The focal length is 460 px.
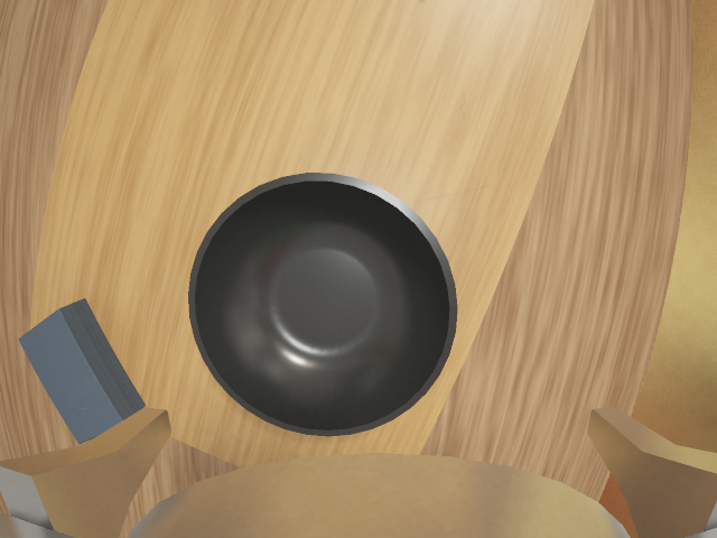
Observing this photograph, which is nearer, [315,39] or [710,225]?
[315,39]

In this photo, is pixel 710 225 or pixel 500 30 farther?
pixel 710 225

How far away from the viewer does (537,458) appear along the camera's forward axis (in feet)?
0.683

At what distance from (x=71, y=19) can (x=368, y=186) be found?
19.2 centimetres

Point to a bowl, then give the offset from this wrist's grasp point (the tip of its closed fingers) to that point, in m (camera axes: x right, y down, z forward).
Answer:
(323, 304), offset (-0.020, -0.023, 0.094)

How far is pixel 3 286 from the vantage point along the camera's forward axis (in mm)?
216

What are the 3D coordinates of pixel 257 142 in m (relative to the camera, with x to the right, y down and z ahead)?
(-0.044, -0.055, 0.191)

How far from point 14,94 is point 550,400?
1.093 feet

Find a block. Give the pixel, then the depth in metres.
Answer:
(81, 371), 0.192 metres

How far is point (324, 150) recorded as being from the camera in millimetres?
189

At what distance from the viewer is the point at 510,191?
0.186m

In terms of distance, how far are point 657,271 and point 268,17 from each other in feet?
0.712

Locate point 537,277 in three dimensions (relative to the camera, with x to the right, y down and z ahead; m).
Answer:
(0.080, 0.004, 0.192)

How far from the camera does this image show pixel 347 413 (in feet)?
0.606

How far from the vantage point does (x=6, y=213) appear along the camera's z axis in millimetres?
207

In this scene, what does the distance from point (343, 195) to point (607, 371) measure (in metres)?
0.153

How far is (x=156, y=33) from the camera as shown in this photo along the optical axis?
0.605ft

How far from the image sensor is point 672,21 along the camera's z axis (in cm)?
16.4
